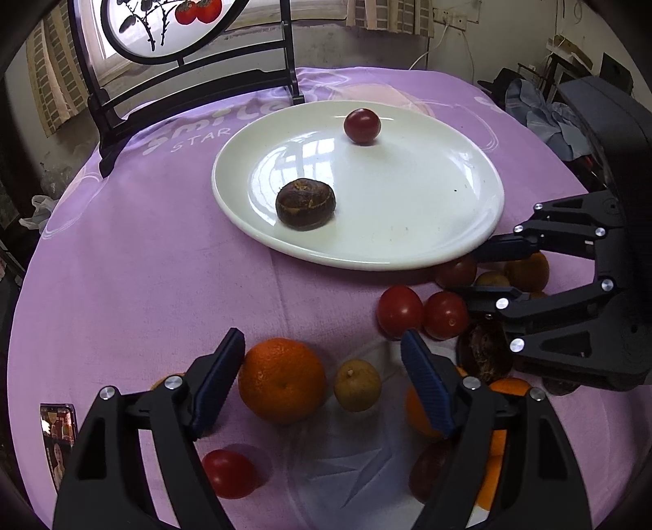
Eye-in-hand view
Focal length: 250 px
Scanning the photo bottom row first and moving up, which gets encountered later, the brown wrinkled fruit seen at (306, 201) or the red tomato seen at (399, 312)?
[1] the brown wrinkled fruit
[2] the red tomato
[1] the brown wrinkled fruit

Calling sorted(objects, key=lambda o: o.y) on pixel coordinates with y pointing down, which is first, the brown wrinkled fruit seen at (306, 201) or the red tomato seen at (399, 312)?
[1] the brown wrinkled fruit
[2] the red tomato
[1] the brown wrinkled fruit

